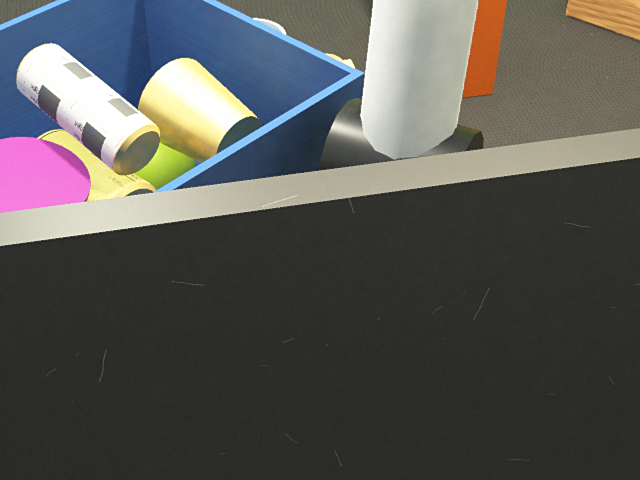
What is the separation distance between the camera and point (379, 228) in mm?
423

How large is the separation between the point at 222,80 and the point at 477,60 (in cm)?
153.1

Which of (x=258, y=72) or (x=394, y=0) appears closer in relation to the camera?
(x=394, y=0)

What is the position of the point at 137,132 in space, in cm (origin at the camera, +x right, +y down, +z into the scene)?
(-15.1, -8.9, 83.1)

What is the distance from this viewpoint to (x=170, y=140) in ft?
2.97

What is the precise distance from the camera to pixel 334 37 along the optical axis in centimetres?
272.4

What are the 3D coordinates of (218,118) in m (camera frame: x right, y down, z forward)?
(-0.089, -0.106, 0.877)

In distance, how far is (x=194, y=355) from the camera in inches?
17.66

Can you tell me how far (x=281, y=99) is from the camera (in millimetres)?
965

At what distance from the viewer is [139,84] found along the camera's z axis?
109.4 cm

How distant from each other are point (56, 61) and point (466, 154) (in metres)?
0.53

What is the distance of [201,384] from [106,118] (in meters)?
0.43

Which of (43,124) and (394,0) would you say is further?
(43,124)

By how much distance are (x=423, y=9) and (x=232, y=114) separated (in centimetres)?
23.3

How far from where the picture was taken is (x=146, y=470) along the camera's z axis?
19.49 inches

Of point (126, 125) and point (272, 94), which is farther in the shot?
point (272, 94)

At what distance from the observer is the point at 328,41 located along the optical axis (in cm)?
270.8

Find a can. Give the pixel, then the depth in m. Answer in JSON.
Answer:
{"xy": [88, 109], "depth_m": 0.841}
